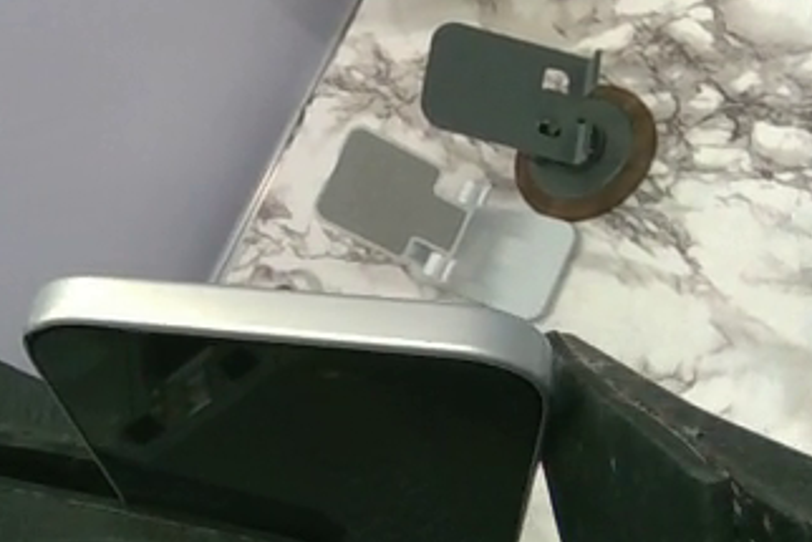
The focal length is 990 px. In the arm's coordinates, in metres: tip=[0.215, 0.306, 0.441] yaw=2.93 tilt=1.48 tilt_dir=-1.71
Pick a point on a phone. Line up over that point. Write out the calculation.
Phone: at (366, 432)
Where the gripper would land: (238, 361)
Error right in the picture ≈ 0.017 m
Error up in the picture ≈ -0.014 m
Picture right, in the arm's axes = (cos(yaw), sin(yaw)) = (cos(2.93), sin(2.93)) = (-0.978, 0.210)
Picture up, in the arm's axes = (-sin(yaw), cos(yaw)) = (-0.210, -0.978)
Move = error right · picture right + error up · picture up = 0.017 · (-0.978, 0.210) + (-0.014) · (-0.210, -0.978) = (-0.014, 0.017) m
Goal = tip + move = (0.215, 0.306) + (-0.014, 0.017) = (0.201, 0.323) m
Length of the move = √((-0.014)² + 0.017²) = 0.022 m
Lined up before moving (within 0.02 m)? 0.022 ≥ 0.02, so no
